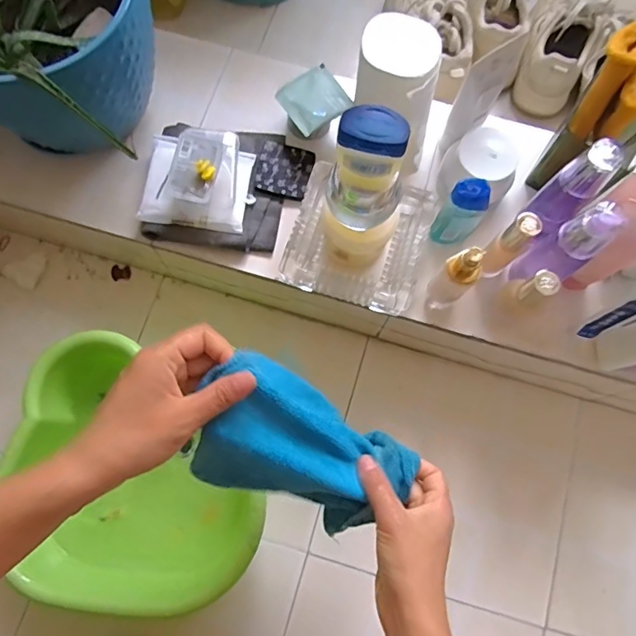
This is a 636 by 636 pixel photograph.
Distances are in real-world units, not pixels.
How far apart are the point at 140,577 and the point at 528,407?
510 mm

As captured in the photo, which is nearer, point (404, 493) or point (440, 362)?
point (404, 493)

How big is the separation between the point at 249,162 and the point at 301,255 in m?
0.136

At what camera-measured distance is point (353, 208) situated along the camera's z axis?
457 mm

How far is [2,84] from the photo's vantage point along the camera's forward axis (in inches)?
16.54

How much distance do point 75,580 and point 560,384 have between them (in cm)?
59.9

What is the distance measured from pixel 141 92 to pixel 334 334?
0.363 m

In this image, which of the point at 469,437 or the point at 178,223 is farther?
the point at 469,437

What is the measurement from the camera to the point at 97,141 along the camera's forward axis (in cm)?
52.7

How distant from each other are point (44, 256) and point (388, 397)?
495 mm

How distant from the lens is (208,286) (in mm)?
657

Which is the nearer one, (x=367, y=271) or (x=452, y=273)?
(x=452, y=273)

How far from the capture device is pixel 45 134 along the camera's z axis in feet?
1.723

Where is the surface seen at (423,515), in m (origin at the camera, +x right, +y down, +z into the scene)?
(0.077, 0.144, 0.357)

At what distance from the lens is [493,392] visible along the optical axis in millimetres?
646

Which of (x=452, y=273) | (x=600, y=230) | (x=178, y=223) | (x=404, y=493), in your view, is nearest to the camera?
(x=404, y=493)

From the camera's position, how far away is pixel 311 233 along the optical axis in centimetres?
56.2

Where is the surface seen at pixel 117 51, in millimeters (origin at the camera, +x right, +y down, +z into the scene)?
(-187, -248, 454)

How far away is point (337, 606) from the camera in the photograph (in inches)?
22.10

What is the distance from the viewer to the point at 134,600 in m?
0.519

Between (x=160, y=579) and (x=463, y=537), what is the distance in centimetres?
35.5

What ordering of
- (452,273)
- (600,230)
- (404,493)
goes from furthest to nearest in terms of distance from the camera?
(452,273) > (600,230) > (404,493)

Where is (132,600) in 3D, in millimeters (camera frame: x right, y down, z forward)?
(-198, 301, 519)
